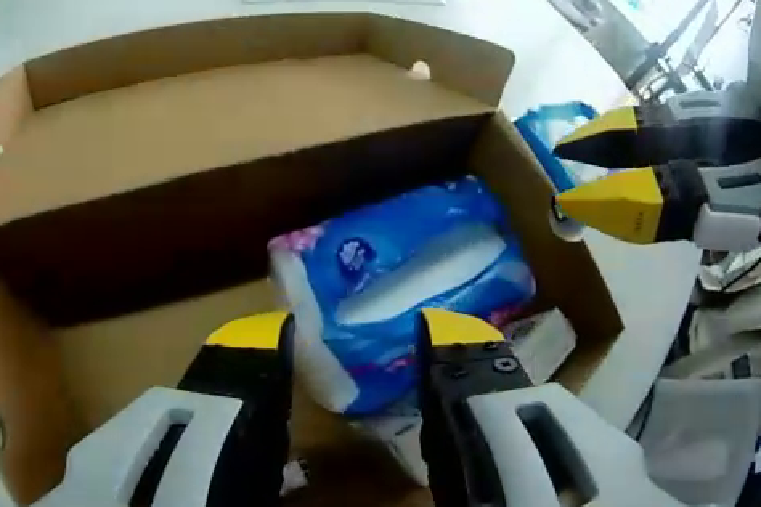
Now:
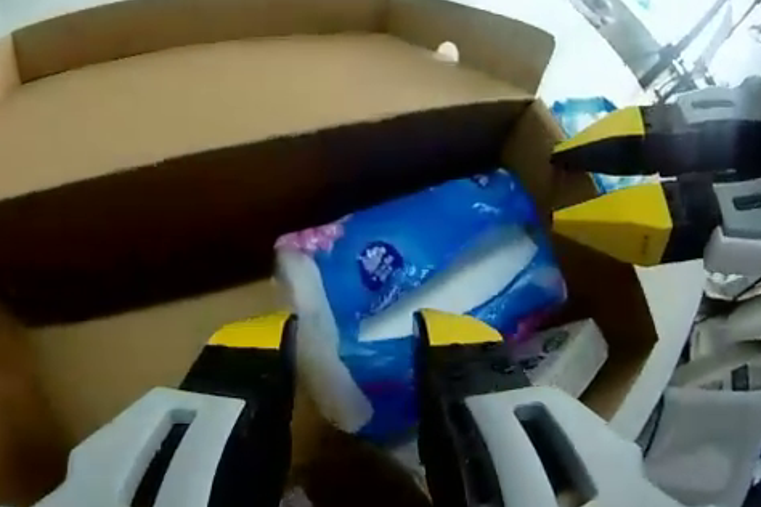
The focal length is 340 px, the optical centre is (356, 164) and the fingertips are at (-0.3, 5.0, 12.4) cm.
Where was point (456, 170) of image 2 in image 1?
[428, 178]
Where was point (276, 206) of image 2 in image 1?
[267, 213]
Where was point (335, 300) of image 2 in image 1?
[318, 291]
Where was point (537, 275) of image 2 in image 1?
[505, 269]
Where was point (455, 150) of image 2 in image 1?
[427, 159]
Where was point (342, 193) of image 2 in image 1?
[325, 200]
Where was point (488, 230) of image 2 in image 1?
[455, 228]
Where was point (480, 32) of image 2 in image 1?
[448, 52]
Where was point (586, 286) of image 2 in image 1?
[554, 281]
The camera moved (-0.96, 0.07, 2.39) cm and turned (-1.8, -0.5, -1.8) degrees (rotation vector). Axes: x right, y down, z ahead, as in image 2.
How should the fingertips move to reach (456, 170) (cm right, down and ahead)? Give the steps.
In image 1: (428, 178)
Lens distortion: too large to triangulate
Depth: about 17.8 cm
Right of the camera: about 5.4 cm
Down from the camera: about 0.4 cm
From the fingertips = (right, down, depth) - fingertips = (5.4, 0.4, 17.8) - (-0.3, 5.0, 12.4) = (5.7, -4.6, 5.4) cm
Would the fingertips close on that exact spot? no
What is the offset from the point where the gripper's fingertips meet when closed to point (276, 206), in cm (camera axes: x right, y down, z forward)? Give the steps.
In image 1: (267, 213)
Lens distortion: small
With the camera's turn undone = (267, 213) rotated by (1.8, 0.5, 1.8) degrees = (269, 199)
Shift in x = 269 - 276 = -7 px, too small to triangulate
Depth: about 13.0 cm
Right of the camera = (x - centre x) * depth / focal length = (276 - 356) * 13.0 / 340 = -3.1 cm
Down from the camera = (y - centre y) * depth / focal length = (206 - 164) * 13.0 / 340 = 1.6 cm
From the fingertips = (right, down, depth) - fingertips = (-3.1, 1.6, 13.0) - (-0.3, 5.0, 12.4) = (-2.8, -3.4, 0.6) cm
Would the fingertips close on that exact spot? no
